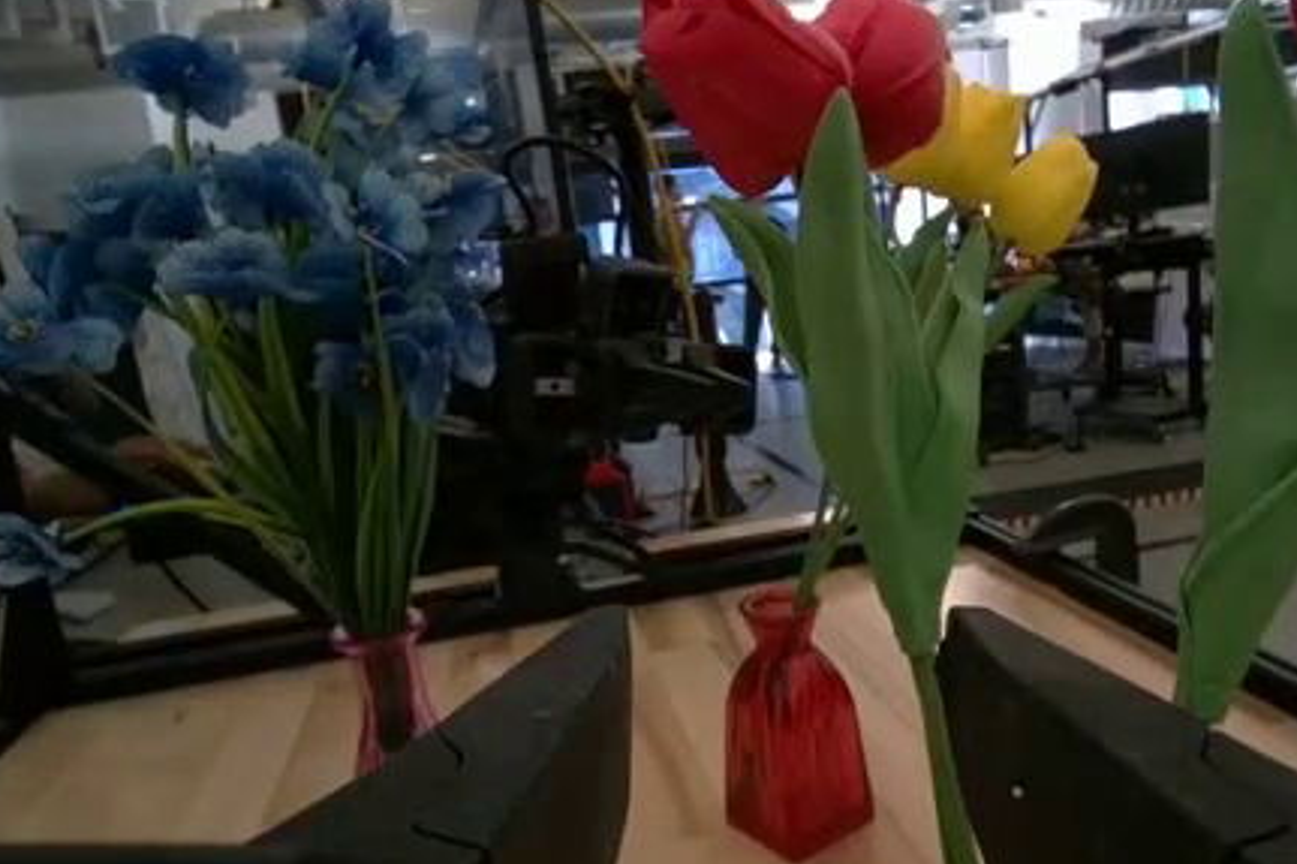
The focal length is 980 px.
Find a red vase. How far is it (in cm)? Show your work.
Position in the image: (798, 772)
Opposite edges: (764, 592), (808, 857)
Size in the image = sqrt((808 - 764)**2 + (857 - 592)**2) = 269 px
Physical size ~ 11.4 cm
Distance = focal length * physical size / size in the image = 980 * 11.4 / 269 = 41.5 cm
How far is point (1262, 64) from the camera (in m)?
0.15
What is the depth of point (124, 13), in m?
4.47
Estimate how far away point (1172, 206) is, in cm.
443.2
